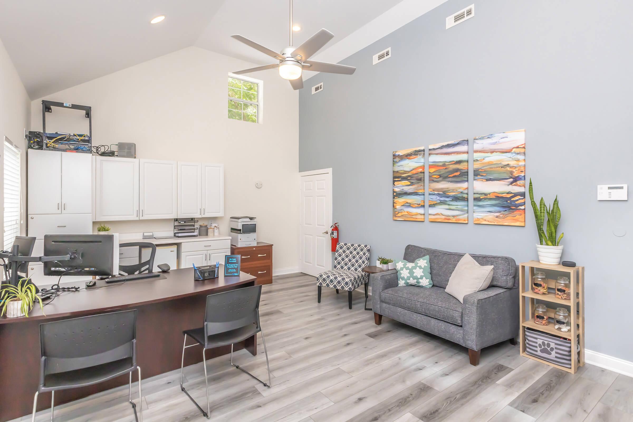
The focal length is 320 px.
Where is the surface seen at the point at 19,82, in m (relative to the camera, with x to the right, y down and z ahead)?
(-3.32, -1.44, 3.60)

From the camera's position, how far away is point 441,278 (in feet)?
12.3

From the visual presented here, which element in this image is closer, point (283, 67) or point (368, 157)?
point (283, 67)

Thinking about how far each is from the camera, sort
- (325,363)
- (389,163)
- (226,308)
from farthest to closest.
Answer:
(389,163), (325,363), (226,308)

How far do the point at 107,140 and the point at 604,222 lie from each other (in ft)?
20.2

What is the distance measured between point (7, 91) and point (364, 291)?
4.84m

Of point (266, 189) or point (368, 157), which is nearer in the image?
point (368, 157)

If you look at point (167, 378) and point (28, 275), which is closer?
point (167, 378)

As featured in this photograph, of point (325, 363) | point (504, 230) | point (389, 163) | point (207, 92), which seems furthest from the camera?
point (207, 92)

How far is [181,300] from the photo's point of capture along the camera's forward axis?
2.84 meters

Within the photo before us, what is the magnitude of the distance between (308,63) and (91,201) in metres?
3.44

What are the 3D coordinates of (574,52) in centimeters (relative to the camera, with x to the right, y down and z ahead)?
(241, -148, 301)

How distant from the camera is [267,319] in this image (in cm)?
405

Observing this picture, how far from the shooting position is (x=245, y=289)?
2.43 metres

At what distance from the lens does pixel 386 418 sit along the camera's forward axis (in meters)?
2.17

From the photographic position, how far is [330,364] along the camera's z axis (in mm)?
2928

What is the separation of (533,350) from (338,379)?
1882 mm

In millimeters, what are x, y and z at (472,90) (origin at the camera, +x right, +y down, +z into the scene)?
(1850, -1425, 3805)

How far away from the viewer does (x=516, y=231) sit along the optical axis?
11.3 feet

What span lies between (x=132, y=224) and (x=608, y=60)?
6057 mm

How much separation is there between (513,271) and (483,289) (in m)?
0.38

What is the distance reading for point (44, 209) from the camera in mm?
3895

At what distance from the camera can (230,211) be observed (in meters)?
6.00
